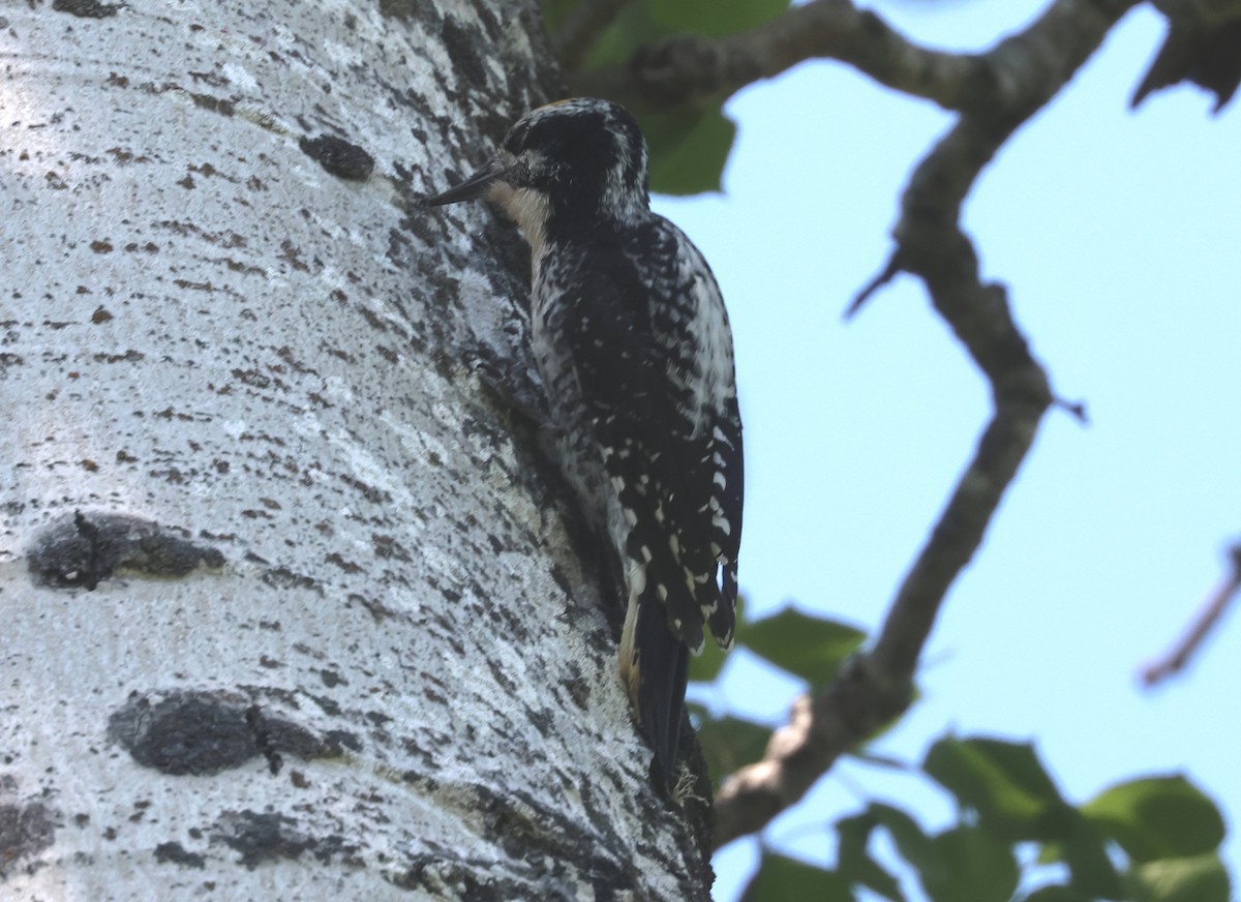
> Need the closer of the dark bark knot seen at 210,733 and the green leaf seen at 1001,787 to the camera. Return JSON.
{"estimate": "dark bark knot"}
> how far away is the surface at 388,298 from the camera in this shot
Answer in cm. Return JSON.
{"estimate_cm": 69}
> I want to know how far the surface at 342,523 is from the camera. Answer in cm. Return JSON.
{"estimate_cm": 61}
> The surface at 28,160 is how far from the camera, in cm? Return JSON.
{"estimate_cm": 65}
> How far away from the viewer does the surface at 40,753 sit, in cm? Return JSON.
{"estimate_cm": 54}
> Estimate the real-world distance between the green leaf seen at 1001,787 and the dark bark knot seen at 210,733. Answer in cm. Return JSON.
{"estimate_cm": 41}
